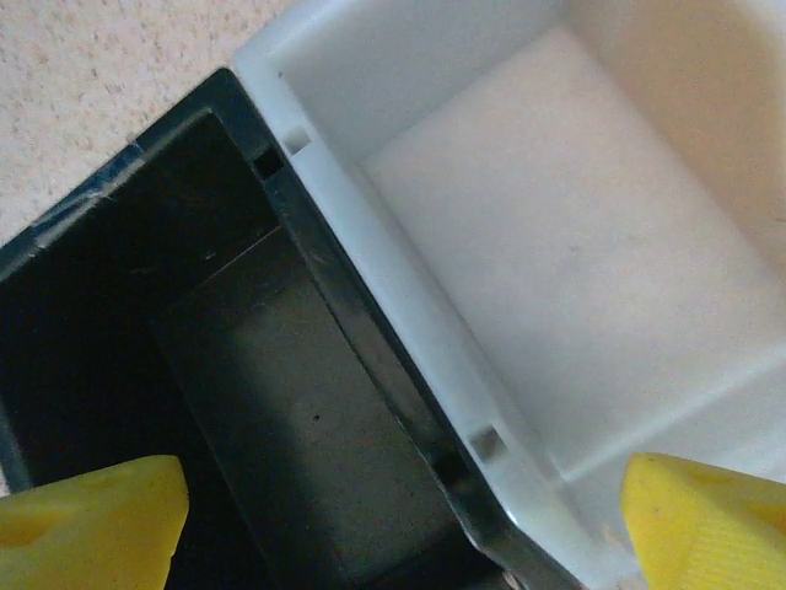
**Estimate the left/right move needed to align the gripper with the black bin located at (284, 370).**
Estimate: 4.8 cm to the left.

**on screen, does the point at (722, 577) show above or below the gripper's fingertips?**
The point at (722, 577) appears below the gripper's fingertips in the picture.

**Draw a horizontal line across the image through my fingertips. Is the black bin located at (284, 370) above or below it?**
The black bin located at (284, 370) appears above the fingertips in the image.

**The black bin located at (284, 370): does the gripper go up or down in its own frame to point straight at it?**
Go down.

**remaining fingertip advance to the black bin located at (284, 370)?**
About 10.0 cm, forward only.

